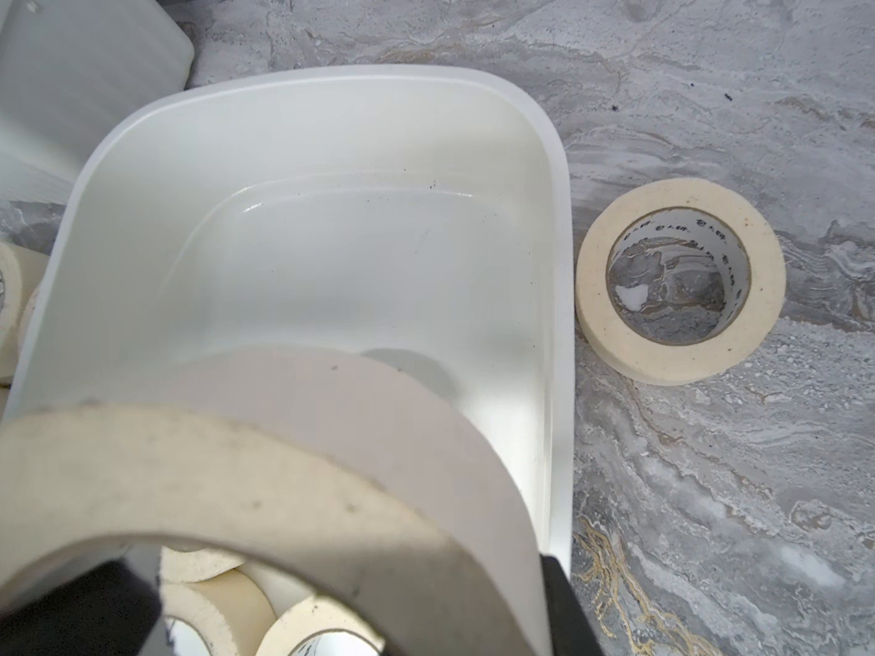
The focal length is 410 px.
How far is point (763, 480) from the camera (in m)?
0.251
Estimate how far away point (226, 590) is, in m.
0.270
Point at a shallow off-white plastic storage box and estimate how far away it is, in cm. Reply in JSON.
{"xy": [334, 207], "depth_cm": 33.8}
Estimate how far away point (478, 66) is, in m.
0.345
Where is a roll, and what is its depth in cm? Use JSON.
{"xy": [690, 212], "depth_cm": 25.9}
